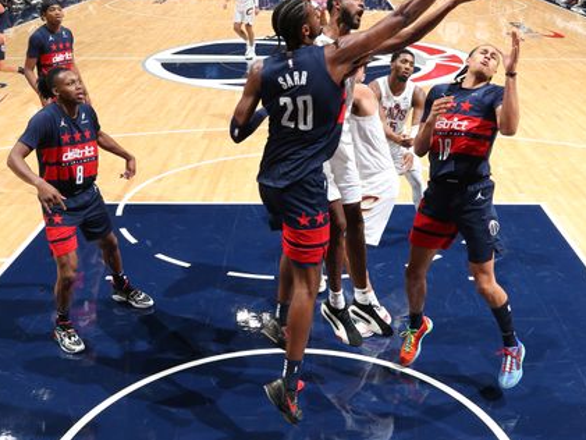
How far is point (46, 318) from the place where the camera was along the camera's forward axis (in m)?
5.32

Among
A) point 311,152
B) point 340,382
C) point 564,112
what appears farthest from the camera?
point 564,112

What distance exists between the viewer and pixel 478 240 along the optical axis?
4.29m

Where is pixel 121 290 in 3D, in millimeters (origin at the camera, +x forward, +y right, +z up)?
(5403, -1200, -489)

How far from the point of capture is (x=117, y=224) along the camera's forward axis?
6.82 meters

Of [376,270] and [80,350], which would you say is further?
[376,270]

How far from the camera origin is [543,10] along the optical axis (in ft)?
69.2

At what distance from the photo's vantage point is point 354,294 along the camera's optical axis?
5336 millimetres

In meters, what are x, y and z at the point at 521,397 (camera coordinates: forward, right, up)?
(4.37, 1.32, -1.02)

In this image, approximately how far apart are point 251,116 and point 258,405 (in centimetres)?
166

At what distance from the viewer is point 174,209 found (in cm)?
718

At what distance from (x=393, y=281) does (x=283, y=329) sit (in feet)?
3.82

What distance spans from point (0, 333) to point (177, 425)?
1.65 metres

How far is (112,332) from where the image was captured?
5.12 meters

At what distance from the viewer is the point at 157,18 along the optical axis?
767 inches

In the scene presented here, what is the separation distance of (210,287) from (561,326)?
2.51 meters

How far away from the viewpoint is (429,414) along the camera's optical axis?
167 inches

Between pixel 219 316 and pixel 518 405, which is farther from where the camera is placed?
pixel 219 316

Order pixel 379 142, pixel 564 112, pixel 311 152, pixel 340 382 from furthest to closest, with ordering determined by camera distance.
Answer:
pixel 564 112 → pixel 379 142 → pixel 340 382 → pixel 311 152

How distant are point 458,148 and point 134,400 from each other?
2.34m

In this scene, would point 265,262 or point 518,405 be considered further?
point 265,262

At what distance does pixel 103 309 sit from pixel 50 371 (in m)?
0.76

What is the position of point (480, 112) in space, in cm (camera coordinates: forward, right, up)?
(421, 107, 61)
